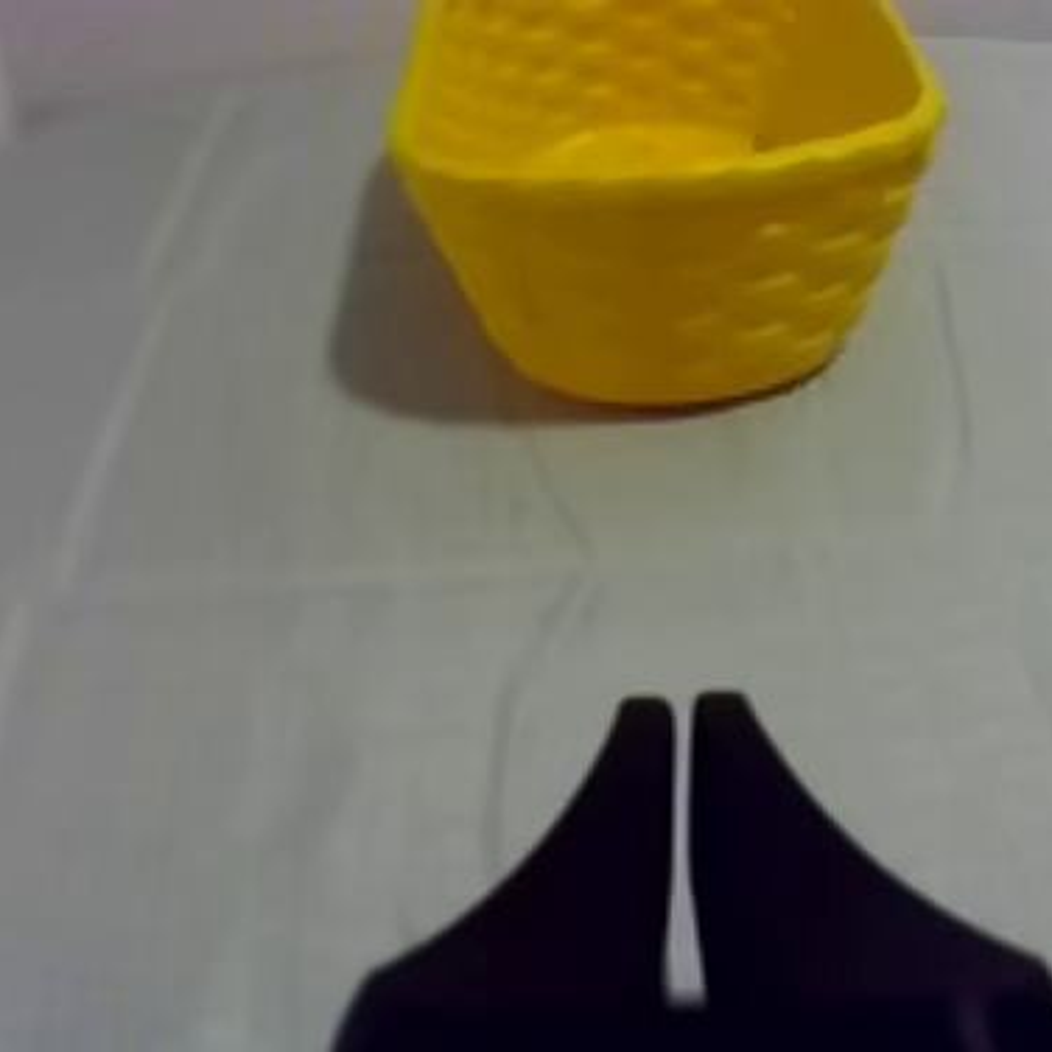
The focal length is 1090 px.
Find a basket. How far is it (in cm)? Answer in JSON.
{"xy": [664, 239], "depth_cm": 32.7}
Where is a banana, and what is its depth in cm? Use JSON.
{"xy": [630, 141], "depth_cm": 51.8}
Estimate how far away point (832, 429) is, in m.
0.401
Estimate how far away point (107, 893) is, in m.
0.282
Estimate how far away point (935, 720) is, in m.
0.317
